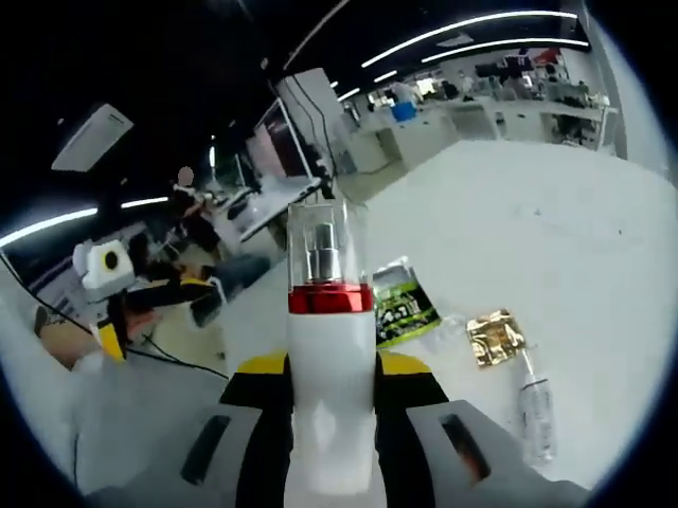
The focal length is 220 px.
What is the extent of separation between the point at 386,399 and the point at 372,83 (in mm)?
5673

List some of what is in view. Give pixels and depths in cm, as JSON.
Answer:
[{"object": "white bottle", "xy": [329, 319], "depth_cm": 8.6}]

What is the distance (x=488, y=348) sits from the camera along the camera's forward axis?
186 mm

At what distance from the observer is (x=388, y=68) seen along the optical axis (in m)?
3.764

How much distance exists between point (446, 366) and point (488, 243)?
221 millimetres

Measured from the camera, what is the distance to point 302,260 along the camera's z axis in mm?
96

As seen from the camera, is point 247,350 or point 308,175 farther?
point 308,175

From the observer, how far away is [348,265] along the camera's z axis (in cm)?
9.6

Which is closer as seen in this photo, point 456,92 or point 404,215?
point 404,215

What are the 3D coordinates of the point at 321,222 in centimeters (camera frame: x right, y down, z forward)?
(-0.6, -1.4, 9.7)

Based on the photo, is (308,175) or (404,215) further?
(308,175)

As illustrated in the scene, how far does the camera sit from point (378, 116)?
9.424 feet

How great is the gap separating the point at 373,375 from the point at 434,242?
0.338 metres

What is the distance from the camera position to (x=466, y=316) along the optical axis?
0.769 feet

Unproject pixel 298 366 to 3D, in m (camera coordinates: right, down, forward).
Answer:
(-0.016, 0.048, 0.087)

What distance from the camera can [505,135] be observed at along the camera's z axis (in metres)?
1.367

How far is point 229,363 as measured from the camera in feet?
1.140

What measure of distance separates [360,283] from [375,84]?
5.635 m
